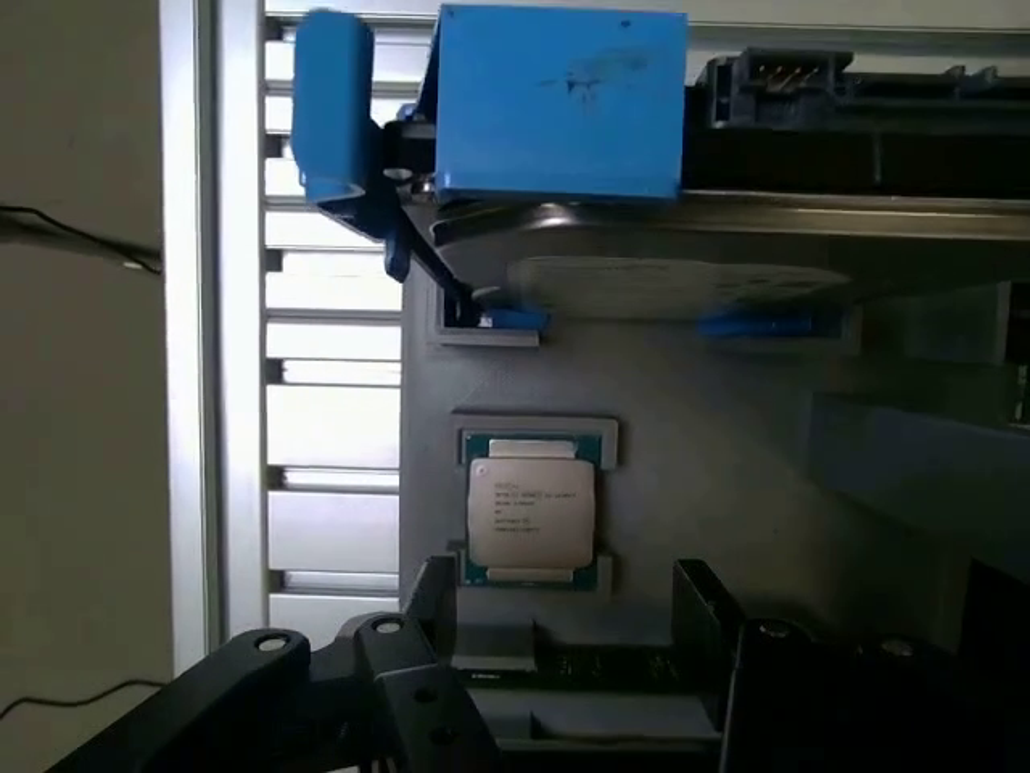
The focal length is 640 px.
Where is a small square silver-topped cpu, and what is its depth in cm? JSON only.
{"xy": [531, 506], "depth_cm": 20.7}
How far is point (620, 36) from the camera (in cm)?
6.4
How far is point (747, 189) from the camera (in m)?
0.070
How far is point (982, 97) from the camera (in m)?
0.069
